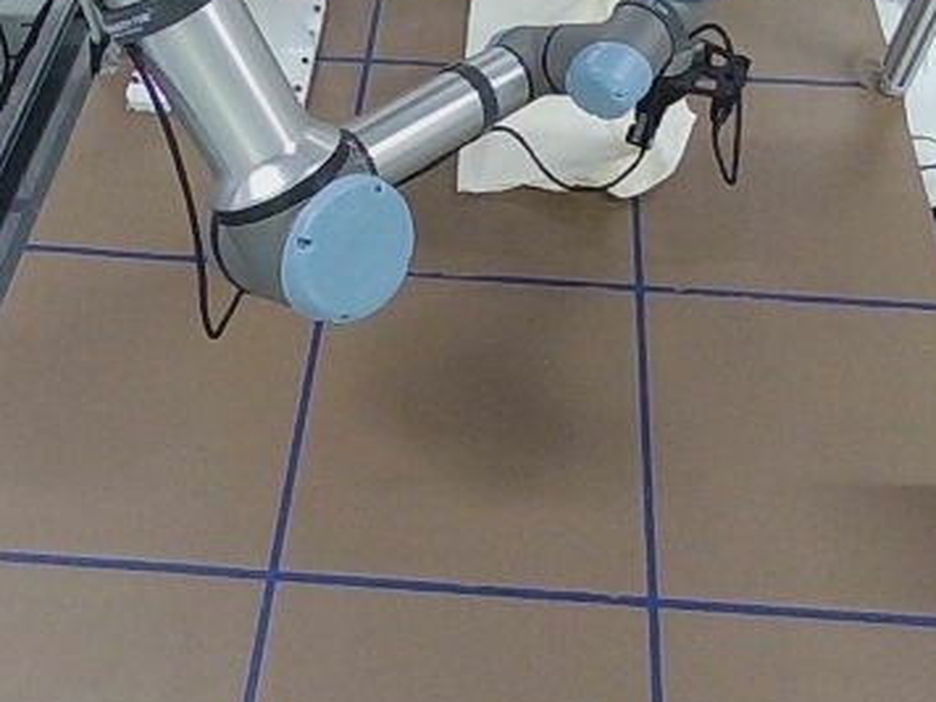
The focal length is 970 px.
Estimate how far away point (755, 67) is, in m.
1.457
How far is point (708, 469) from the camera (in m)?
1.089
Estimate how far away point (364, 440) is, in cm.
110.8
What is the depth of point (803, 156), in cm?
136.8
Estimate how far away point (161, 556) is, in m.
1.031
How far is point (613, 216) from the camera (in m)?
1.304
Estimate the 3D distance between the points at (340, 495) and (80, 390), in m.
0.344
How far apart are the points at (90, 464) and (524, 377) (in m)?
0.505
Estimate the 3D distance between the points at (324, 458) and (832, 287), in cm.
67.0
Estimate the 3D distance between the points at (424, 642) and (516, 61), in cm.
60.5
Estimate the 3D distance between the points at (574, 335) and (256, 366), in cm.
38.7
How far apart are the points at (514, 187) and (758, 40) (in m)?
0.504
